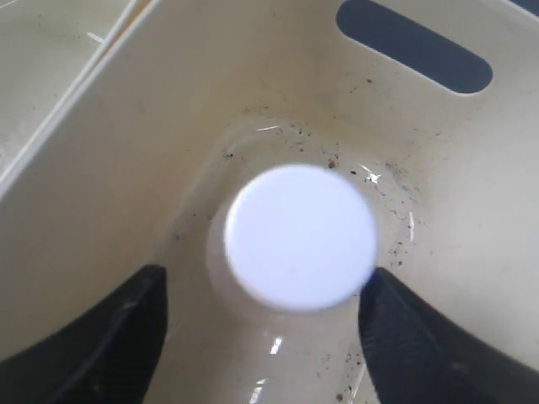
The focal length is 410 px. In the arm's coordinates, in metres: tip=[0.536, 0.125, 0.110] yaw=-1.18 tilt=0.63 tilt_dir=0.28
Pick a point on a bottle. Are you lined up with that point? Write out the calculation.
Bottle: at (299, 236)
Spot straight below the gripper: (266, 294)
Error right in the image ≈ 0.006 m
Error up in the image ≈ 0.014 m
Image right, in the arm's axes = (cos(yaw), sin(yaw)) = (cos(-1.18), sin(-1.18)) = (0.381, -0.925)
Image up, in the arm's axes = (-sin(yaw), cos(yaw)) = (0.925, 0.381)
Move = error right * image right + error up * image up = 0.006 * (0.381, -0.925) + 0.014 * (0.925, 0.381) = (0.015, 0.000) m
New position = tip + move = (0.536, 0.125) + (0.015, 0.000) = (0.551, 0.125) m
Length of the move = sqrt(0.015^2 + 0.000^2) = 0.015 m
Lined up (within 0.02 m)? 0.015 < 0.02, so yes
